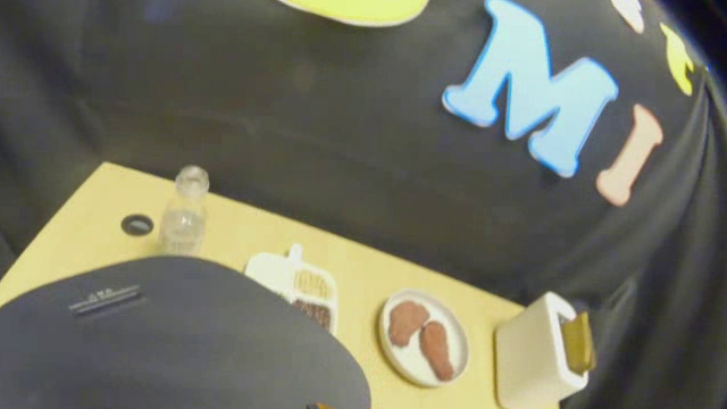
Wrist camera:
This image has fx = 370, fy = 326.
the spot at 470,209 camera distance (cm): 81.2
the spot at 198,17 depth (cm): 46.7
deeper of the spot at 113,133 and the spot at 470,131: spot at 470,131
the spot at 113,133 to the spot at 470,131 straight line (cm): 67.9
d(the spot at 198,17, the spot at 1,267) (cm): 91.5
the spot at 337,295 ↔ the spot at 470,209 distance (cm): 38.2
